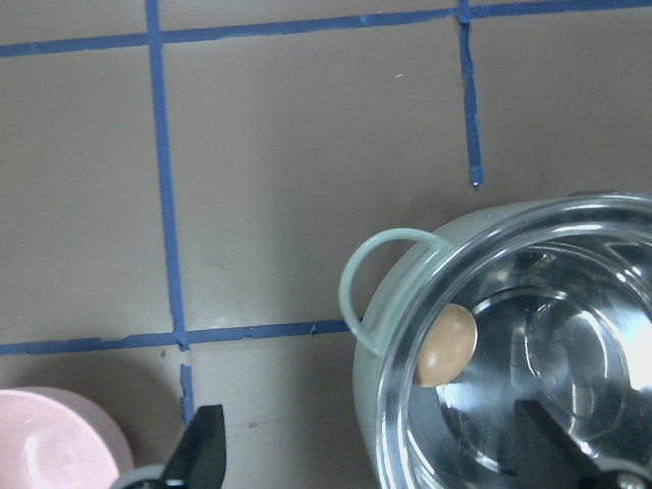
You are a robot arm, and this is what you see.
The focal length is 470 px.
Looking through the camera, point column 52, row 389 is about 350 mm away.
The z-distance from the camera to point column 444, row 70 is 386 mm.
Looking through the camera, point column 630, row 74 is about 387 mm away.
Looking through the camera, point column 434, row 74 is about 386 mm away.
